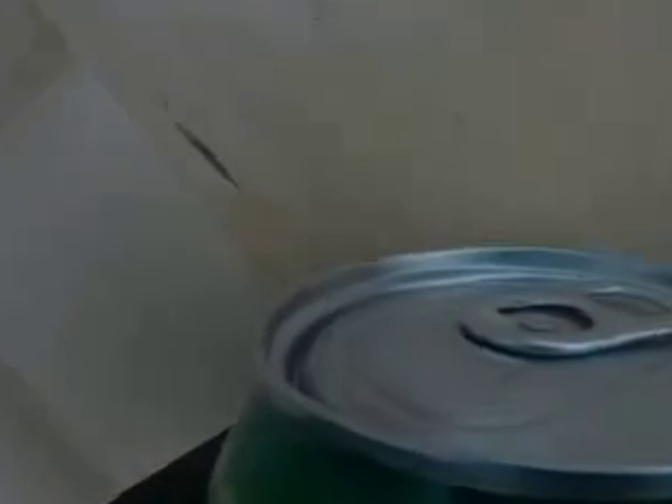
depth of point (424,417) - 0.070 metres
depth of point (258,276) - 0.108 metres
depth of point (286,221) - 0.105 metres
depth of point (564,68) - 0.095 metres
